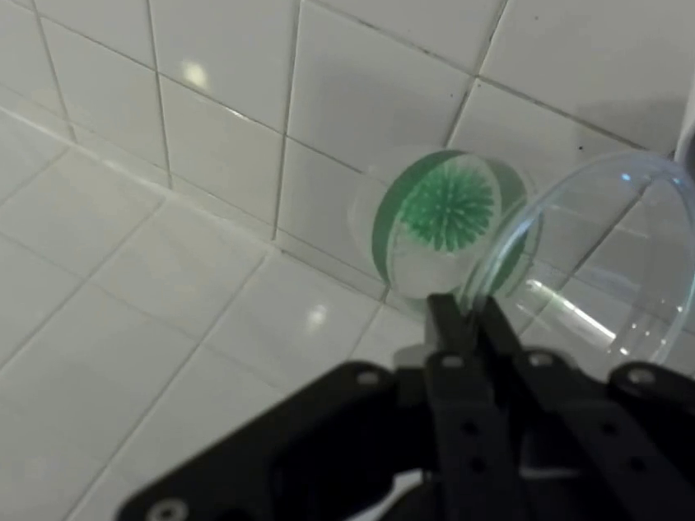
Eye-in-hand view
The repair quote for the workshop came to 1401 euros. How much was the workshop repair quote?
The repair quote was 1401 euros.

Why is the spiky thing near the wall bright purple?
It isn't purple; the spiky thing is green.

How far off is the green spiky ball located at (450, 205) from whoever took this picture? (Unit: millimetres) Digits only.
195

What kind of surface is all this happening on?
It's a surface of glossy white tiles, with a white tiled wall behind it.

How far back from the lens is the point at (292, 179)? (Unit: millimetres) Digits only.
483

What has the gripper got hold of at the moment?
It appears to be gripping the rim of a clear, see-through container.

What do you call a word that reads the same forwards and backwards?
A palindrome

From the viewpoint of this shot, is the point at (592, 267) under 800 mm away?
Yes.

